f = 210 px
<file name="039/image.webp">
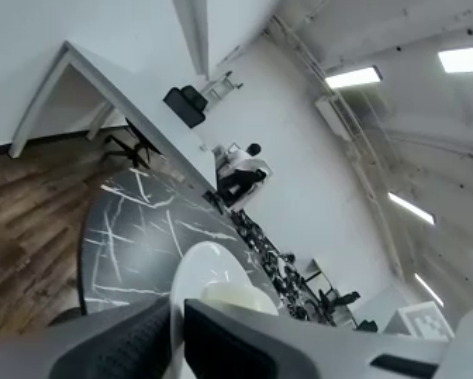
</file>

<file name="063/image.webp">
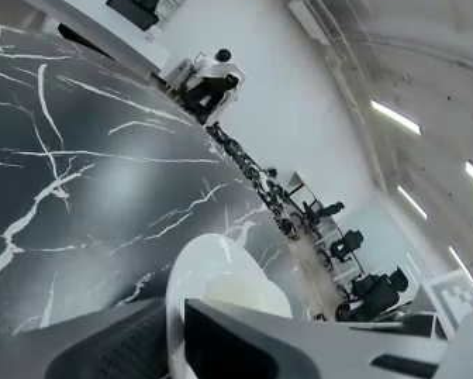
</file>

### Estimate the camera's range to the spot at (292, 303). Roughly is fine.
0.4 m.

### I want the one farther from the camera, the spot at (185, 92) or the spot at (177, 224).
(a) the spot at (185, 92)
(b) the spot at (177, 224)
(a) the spot at (185, 92)

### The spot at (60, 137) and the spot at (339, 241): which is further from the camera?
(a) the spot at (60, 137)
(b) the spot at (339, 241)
(b) the spot at (339, 241)

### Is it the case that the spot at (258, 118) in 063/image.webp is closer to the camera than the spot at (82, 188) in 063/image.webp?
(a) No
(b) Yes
(a) No

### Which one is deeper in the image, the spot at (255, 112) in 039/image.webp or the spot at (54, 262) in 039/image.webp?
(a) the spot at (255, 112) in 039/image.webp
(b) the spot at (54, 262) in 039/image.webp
(a) the spot at (255, 112) in 039/image.webp

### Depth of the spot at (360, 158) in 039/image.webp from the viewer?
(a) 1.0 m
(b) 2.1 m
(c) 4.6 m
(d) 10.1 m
(c) 4.6 m

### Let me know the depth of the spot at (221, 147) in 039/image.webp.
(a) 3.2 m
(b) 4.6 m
(b) 4.6 m

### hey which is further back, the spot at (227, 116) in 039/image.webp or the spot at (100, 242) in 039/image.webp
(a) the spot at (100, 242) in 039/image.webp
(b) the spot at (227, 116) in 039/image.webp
(b) the spot at (227, 116) in 039/image.webp

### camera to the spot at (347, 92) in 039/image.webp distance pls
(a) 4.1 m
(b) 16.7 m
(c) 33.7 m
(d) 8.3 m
(a) 4.1 m

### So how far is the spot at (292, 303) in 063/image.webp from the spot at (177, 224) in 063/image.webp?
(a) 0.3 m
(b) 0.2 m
(a) 0.3 m

